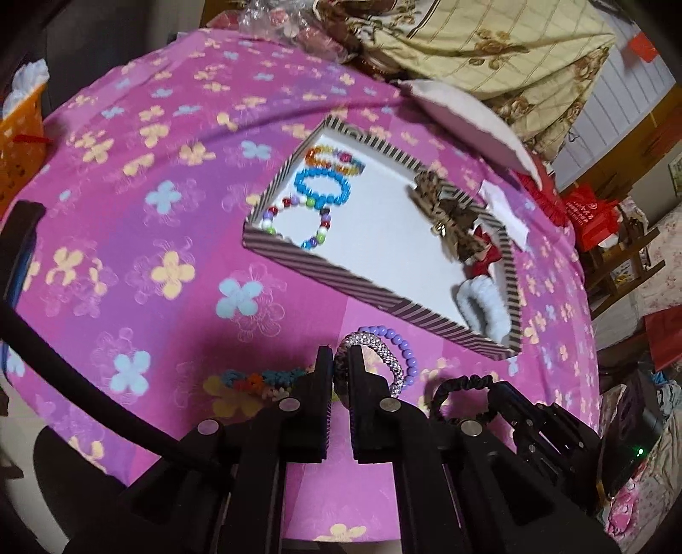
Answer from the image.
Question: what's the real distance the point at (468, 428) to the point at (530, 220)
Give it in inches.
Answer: 27.1

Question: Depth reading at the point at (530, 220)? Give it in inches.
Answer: 21.2

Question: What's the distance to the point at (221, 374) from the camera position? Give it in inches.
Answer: 6.8

